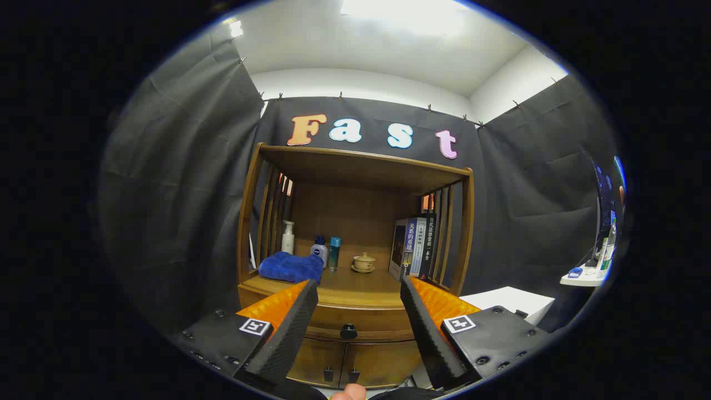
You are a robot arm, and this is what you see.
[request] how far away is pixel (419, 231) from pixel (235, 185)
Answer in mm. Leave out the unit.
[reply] 1174
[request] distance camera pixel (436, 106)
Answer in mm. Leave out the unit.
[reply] 1754
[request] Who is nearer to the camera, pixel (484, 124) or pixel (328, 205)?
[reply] pixel (328, 205)
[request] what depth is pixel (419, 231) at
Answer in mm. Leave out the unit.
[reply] 552
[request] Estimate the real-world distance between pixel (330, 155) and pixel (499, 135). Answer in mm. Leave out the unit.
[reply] 1739
